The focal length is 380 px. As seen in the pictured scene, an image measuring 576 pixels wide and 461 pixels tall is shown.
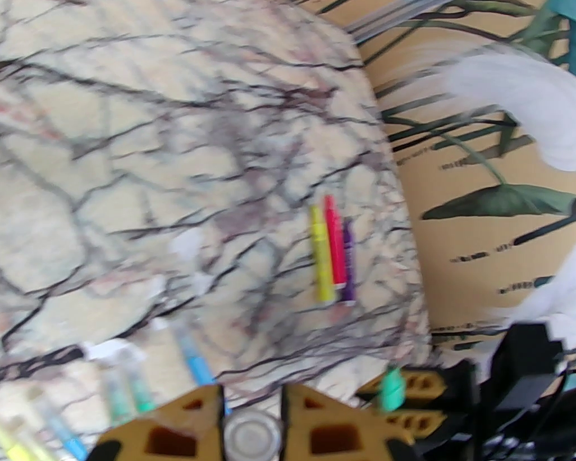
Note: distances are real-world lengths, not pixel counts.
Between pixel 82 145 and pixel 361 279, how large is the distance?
15.88 inches

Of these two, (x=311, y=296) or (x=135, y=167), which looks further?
(x=311, y=296)

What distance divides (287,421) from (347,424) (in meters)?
0.013

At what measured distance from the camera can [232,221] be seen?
1.189 ft

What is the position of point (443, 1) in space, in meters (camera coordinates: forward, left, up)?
(0.627, -0.346, 0.477)

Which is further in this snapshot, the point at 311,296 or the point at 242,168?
the point at 311,296

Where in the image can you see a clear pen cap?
(252, 437)

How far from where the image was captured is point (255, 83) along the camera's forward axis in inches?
17.05

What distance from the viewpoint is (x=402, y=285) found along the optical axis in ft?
2.074

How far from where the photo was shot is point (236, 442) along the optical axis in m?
0.068

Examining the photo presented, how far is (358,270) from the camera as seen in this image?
525 millimetres

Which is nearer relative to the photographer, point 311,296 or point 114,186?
point 114,186

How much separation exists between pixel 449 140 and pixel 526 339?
1.967ft

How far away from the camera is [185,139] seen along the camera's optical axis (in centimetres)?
33.5

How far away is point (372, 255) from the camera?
56.5 cm

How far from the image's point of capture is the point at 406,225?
69.9 centimetres

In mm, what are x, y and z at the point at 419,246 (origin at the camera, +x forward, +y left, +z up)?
(763, -280, -35)

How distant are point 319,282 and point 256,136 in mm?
184
